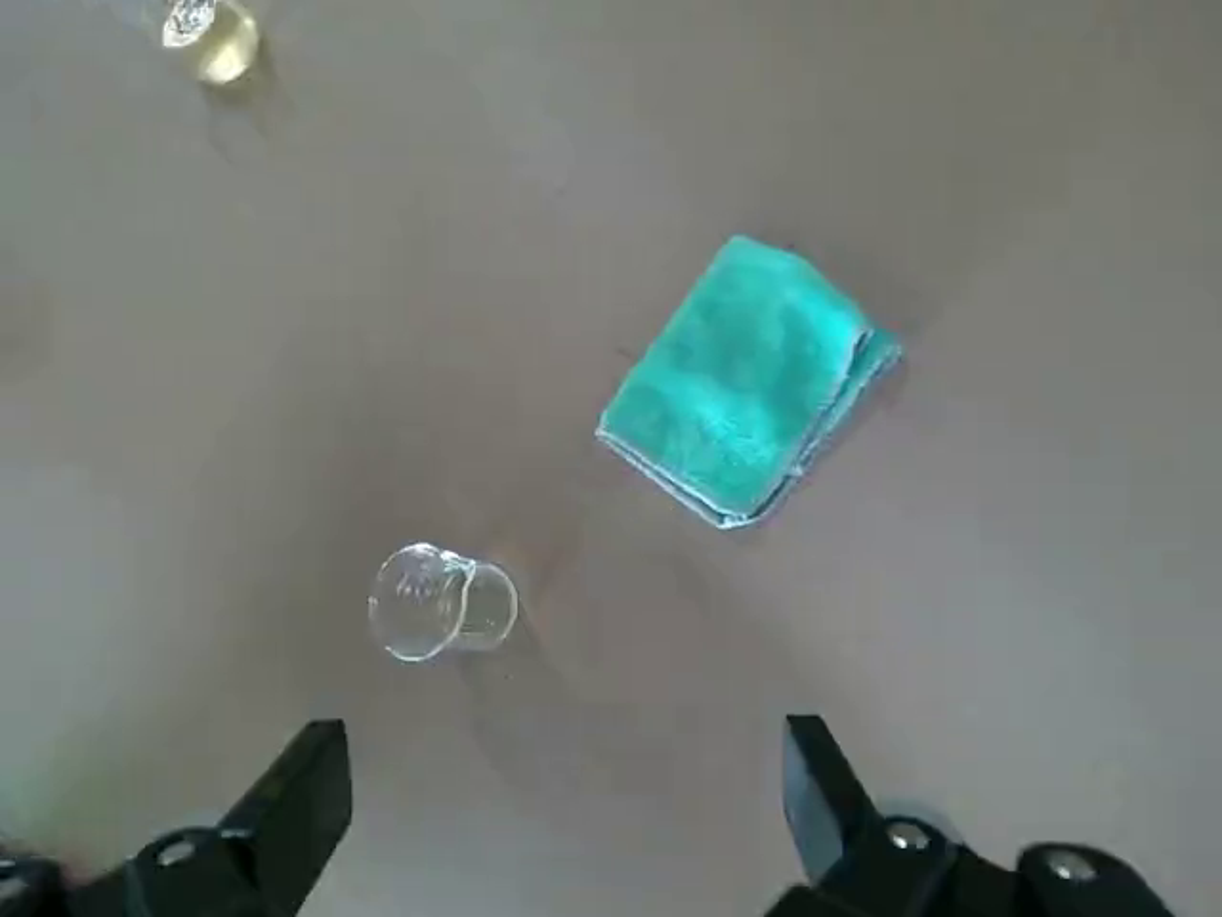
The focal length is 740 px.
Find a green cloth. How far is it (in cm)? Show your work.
Location: (766, 358)
Opposite edges: (668, 488), (825, 281)
Size in pixels = sqrt((825 - 668)^2 + (488 - 281)^2) = 260 px
Real size ≈ 14.4 cm
Depth = focal length * real size / size in pixels = 740 * 14.4 / 260 = 41.0 cm
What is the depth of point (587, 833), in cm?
40.5
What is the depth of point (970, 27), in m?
0.44
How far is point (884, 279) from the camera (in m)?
0.42
